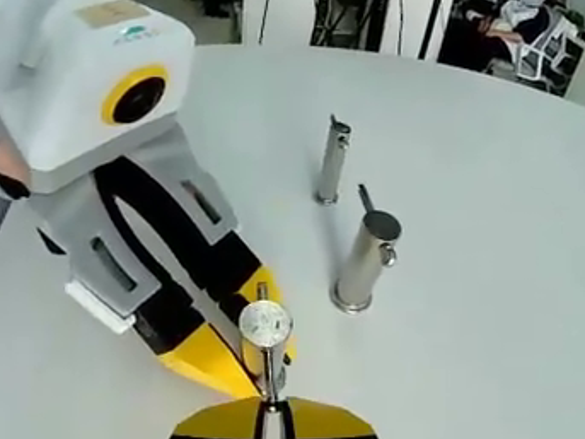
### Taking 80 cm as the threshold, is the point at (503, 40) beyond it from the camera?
yes

